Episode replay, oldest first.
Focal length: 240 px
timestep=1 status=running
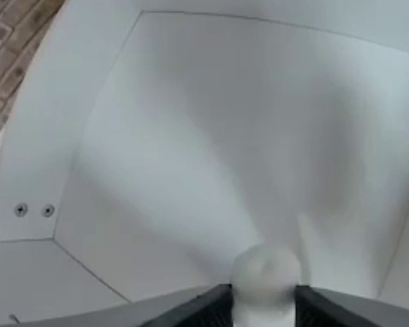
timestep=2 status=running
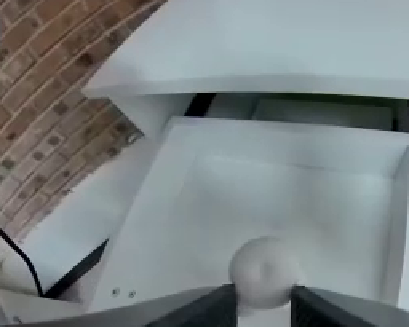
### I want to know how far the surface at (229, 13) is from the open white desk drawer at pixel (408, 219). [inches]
Approximately 10.9 in

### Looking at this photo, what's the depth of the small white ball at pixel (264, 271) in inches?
Approximately 4.2 in

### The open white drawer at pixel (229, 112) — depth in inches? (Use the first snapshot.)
Approximately 7.6 in

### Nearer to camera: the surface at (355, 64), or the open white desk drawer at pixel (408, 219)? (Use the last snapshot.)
The surface at (355, 64)

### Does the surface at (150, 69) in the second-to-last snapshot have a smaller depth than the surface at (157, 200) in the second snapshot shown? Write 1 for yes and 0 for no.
1

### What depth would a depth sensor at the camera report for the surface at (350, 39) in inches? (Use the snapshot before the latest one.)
Approximately 6.2 in

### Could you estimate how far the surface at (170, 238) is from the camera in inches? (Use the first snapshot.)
Approximately 7.8 in

